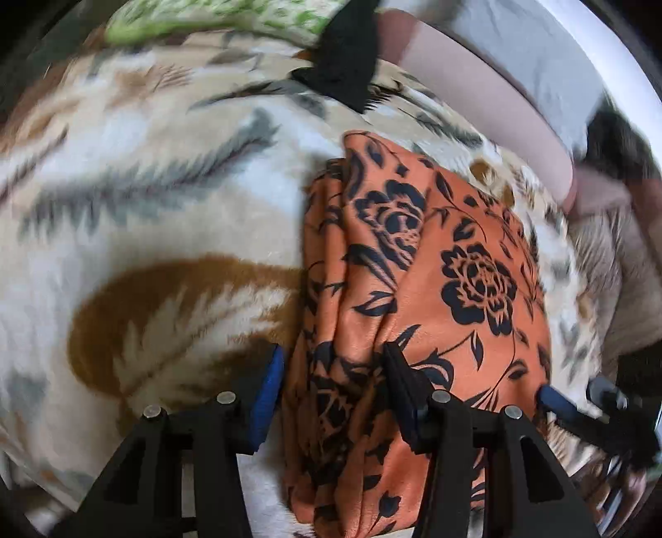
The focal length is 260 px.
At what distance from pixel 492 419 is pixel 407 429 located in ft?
0.10

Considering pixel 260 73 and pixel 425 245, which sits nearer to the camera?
pixel 425 245

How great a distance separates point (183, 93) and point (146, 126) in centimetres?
7.4

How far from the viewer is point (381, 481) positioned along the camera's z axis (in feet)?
0.25

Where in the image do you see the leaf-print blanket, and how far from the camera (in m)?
[144, 215], 0.123 m

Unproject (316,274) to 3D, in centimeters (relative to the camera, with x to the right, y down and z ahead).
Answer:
(-0.7, -0.6, 14.0)

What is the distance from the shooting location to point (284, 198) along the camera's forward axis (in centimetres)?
16.7

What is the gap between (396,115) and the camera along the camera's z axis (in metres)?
0.33

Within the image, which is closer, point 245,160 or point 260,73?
point 245,160

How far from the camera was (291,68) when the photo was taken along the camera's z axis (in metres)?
0.26

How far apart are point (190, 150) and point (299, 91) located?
0.18 metres

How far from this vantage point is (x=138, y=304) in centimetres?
10.5

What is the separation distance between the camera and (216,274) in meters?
0.13

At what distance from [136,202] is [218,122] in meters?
0.09

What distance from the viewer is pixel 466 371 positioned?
118 mm

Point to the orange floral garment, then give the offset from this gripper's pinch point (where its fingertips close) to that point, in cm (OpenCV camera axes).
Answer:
(418, 298), offset (4.5, -2.8, -0.6)

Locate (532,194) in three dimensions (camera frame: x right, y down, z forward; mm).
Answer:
(514, -229, 462)

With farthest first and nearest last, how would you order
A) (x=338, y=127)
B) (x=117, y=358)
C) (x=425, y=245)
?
1. (x=338, y=127)
2. (x=425, y=245)
3. (x=117, y=358)

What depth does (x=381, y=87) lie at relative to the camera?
344 millimetres
